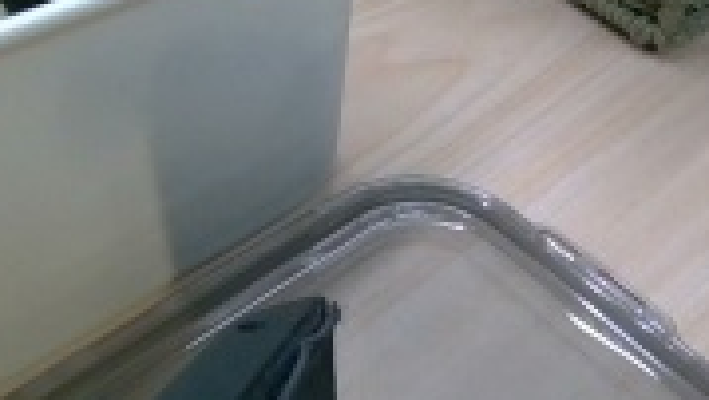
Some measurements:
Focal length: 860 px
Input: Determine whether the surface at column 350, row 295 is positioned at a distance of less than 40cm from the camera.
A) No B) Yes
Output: B
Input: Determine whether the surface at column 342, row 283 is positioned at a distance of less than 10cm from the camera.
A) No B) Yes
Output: A
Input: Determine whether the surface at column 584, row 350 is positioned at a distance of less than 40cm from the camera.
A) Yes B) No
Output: A
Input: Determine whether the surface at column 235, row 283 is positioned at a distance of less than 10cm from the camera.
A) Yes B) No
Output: B
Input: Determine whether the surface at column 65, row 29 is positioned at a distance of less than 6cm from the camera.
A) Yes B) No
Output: B
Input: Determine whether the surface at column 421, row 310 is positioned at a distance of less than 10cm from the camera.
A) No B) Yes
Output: A
